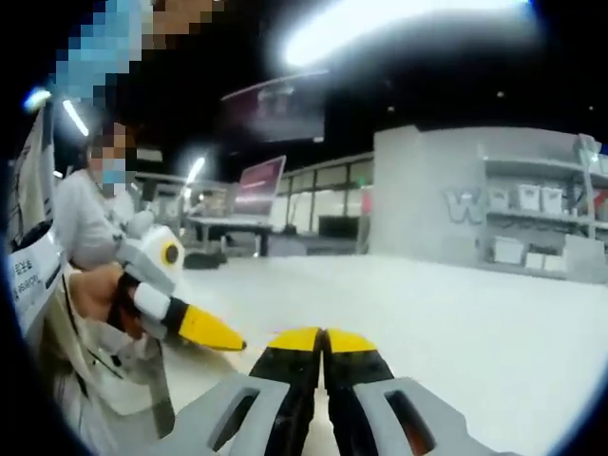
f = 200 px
- Give me the range from the camera to the spot at pixel (377, 283). Roughly is fine. Say it as you would aloud.
- fifty-one centimetres
- In terms of distance to the camera, which is greater: the spot at pixel (378, 106) or the spot at pixel (389, 284)?
- the spot at pixel (378, 106)
- Calculate the distance from the spot at pixel (278, 86) to the spot at pixel (313, 194). Roughly is fine. Say it as you would aloud.
- three hundred ninety-eight centimetres
- For my depth test, please say which of the spot at pixel (278, 86) and the spot at pixel (333, 186) is the farther object.
- the spot at pixel (333, 186)
- What's the depth of the spot at pixel (316, 180) in this frame? Roughly is fine. Say it as you would aloud.
- four hundred sixty-one centimetres
